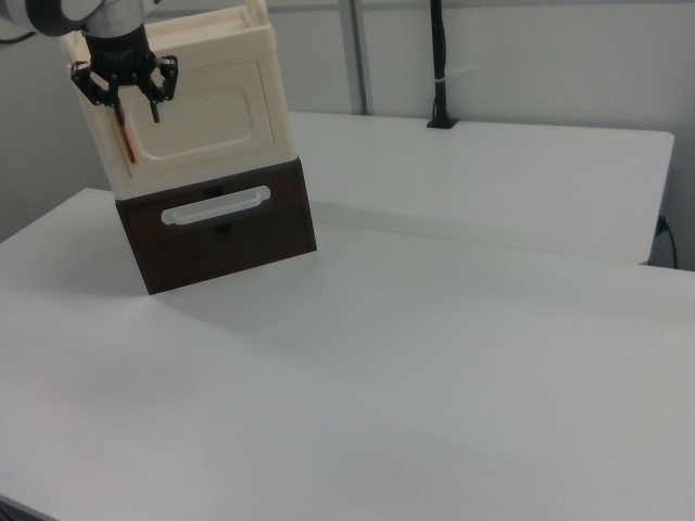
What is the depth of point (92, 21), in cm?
77.5
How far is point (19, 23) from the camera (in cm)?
68.5
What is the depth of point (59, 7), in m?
0.664
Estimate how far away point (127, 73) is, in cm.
88.3
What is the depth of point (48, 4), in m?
0.658
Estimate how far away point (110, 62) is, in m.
0.834
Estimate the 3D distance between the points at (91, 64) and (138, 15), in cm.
12.3
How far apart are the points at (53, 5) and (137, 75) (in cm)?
21.8
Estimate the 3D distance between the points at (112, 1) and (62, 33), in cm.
9.0
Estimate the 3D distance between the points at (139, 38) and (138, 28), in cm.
1.2
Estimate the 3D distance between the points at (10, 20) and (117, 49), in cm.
14.8
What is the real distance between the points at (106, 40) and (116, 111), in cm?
14.2
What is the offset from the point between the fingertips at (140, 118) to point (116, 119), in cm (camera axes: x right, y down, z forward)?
-3.0, 0.5, -1.6
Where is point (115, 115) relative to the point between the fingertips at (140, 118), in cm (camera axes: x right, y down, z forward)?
-2.9, 0.0, -2.3
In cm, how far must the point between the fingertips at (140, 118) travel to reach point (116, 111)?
4.2
